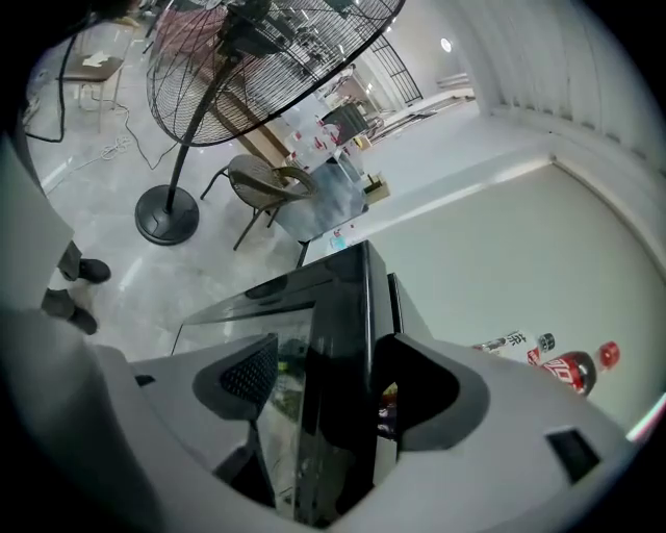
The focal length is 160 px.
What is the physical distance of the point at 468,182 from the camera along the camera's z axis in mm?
924

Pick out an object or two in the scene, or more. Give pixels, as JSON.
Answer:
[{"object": "black glass-fronted fridge door", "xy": [338, 303]}]

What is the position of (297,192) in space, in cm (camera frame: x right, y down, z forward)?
(-29.8, -53.2, 113.8)

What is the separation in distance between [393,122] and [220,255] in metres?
6.34

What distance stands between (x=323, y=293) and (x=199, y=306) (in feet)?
3.32

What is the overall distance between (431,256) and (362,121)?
227.7cm

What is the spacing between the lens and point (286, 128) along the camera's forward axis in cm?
167.6

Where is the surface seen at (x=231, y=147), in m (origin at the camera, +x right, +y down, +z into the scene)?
(-1.061, -1.159, 1.220)

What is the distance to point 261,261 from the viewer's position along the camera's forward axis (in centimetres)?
120.3

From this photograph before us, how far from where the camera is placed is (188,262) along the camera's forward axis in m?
0.74

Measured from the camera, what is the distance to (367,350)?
0.09 m

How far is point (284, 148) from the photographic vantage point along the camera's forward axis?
5.460 feet

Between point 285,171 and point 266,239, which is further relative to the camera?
point 266,239

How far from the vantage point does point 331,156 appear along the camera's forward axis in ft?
3.31

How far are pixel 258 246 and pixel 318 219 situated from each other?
583 mm

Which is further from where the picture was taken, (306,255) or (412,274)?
(306,255)

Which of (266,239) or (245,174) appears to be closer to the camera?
(245,174)

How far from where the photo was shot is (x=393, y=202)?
1188mm
